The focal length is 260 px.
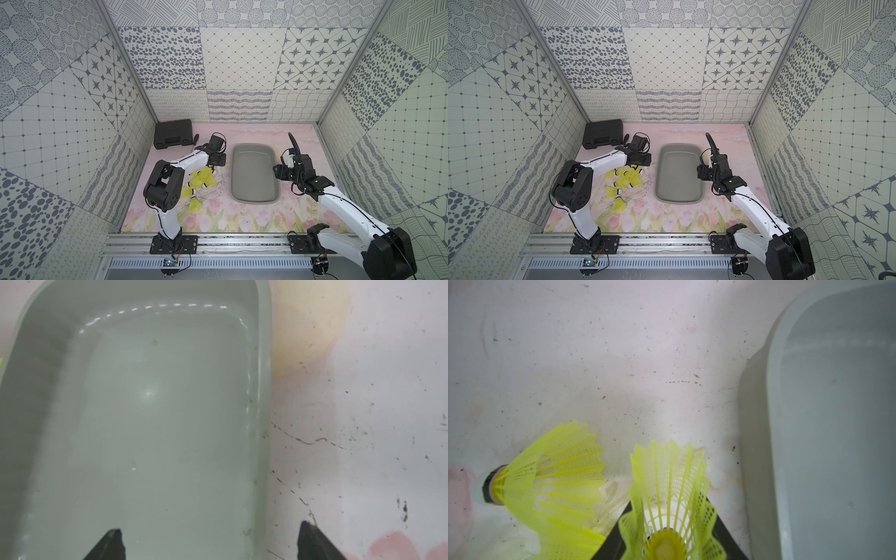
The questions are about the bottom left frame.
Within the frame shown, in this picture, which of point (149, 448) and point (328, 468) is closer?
point (328, 468)

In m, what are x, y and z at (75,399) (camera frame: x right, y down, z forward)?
(-0.166, -0.022, 0.283)

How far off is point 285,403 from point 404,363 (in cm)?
9.4

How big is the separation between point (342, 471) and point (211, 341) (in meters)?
0.154

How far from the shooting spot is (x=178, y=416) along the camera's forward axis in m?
0.246

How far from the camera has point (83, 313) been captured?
28.4cm

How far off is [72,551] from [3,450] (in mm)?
111

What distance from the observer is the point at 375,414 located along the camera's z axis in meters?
0.209

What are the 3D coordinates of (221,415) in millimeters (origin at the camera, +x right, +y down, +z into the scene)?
(-2, -5, 235)

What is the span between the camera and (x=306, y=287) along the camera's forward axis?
0.794 feet

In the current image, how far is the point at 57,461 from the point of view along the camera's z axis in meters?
0.273

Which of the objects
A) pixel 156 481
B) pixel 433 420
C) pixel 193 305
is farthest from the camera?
pixel 193 305

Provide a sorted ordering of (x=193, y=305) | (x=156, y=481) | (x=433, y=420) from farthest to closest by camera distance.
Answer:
(x=193, y=305), (x=156, y=481), (x=433, y=420)

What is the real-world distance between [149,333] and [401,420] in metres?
0.239

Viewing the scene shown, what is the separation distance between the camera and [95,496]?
25.4 cm

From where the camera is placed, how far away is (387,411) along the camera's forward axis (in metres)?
0.208

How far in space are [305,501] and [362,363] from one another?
0.112 m

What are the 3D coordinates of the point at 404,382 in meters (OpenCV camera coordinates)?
(0.138, -0.028, 0.208)

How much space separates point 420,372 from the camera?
0.679ft

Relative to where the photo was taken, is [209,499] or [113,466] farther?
[113,466]

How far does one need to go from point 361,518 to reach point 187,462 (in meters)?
0.137

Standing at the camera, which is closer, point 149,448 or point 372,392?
point 372,392

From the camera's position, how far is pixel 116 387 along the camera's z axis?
0.272 metres
